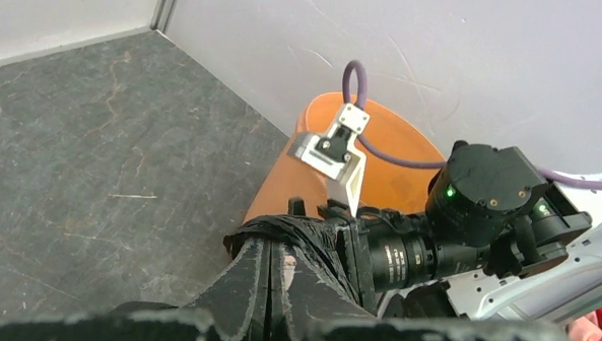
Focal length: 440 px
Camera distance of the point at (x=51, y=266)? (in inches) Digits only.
19.6
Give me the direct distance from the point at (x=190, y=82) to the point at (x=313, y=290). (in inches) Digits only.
33.0
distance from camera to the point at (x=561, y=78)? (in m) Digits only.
0.690
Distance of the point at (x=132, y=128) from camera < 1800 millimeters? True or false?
true
